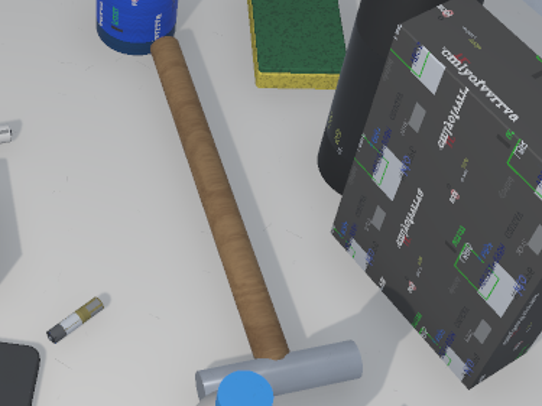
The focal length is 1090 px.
Query: Estimate the distance from the camera to point (116, 10).
Result: Around 874 millimeters.
Query: Give me the direct distance from the sponge at (295, 31) to the box at (482, 187).
Result: Around 308 millimeters.
Query: How much further from the lens than the box at (482, 187) is the sponge at (295, 31)?
Result: Around 258 millimeters.
Query: Estimate how far from the lens point (305, 158) is.
Result: Around 868 millimeters.
Query: Between point (390, 74) and point (304, 49), what's closest to the camera?
Result: Point (390, 74).
